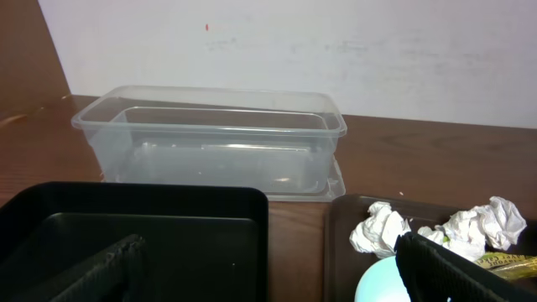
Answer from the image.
From fingertips to the brown tray at (347,263), what's the distance, in centimetres? Tell me briefly. I estimate 21.3 cm.
Robot, is the black tray at (200,223) under 50 cm from your finger tips? Yes.
